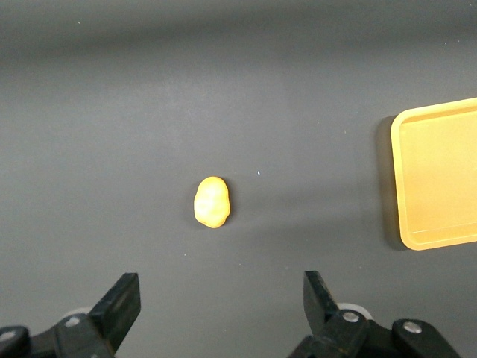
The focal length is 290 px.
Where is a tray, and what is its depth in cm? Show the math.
Pixel: (440, 179)
Endpoints: (433, 105), (433, 247)
Size in the image = 247 − 105 = 142 px
Physical size ≈ 26.4 cm
Depth = focal length × physical size ÷ size in the image = 290 × 26.4 ÷ 142 = 53.9 cm
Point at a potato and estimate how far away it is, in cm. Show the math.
Pixel: (212, 201)
Endpoints: (212, 176), (212, 227)
Size in the image = 227 − 176 = 51 px
Physical size ≈ 9.3 cm
Depth = focal length × physical size ÷ size in the image = 290 × 9.3 ÷ 51 = 52.9 cm
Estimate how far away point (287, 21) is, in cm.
51.0
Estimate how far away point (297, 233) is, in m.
0.57
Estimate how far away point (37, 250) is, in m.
0.57
